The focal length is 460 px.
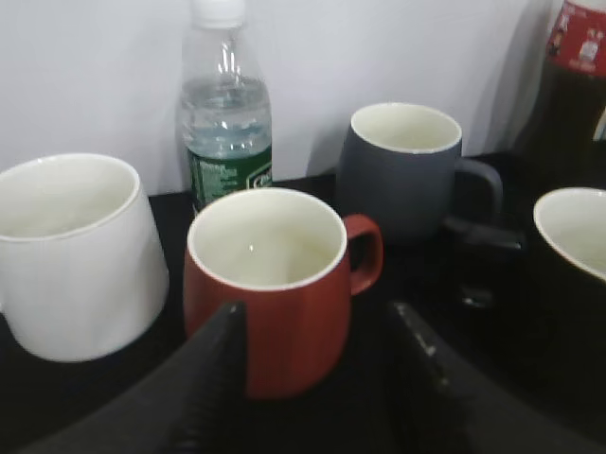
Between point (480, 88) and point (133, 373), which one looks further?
point (480, 88)

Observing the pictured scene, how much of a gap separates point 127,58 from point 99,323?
0.18m

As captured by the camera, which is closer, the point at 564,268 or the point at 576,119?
the point at 564,268

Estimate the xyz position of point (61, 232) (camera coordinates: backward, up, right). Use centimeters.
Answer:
(-28.3, -1.3, -14.6)

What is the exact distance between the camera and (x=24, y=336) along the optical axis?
9.55 inches

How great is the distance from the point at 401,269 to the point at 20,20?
0.950ft

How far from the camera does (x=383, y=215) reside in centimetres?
31.7

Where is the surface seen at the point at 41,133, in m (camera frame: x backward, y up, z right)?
(-0.341, 0.056, -0.190)

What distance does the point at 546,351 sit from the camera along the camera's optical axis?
0.779ft

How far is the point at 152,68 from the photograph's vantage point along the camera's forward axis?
33.2 cm

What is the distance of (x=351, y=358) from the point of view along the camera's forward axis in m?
0.25

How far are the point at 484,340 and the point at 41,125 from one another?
0.33m

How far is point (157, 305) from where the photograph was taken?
269 mm

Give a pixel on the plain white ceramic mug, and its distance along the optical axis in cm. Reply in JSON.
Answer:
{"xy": [76, 253], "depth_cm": 22.1}

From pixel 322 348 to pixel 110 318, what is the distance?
4.36 inches

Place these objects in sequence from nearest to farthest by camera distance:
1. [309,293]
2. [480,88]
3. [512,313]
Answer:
[309,293] → [512,313] → [480,88]

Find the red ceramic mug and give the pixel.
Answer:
(270, 283)

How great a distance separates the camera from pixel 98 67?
0.32 m

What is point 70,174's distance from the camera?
0.28 metres

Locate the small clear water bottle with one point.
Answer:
(225, 110)
